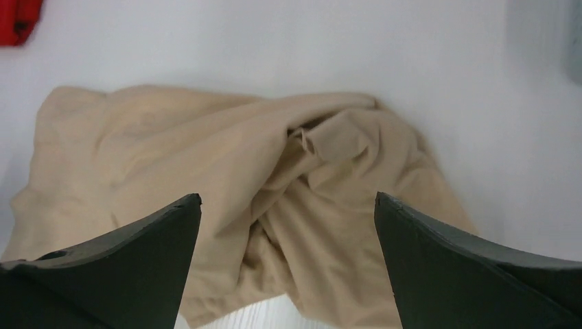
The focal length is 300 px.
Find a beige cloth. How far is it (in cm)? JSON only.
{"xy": [287, 160], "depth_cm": 23.6}
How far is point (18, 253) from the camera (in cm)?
35.6
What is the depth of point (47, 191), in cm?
36.5
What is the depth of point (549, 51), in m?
0.252
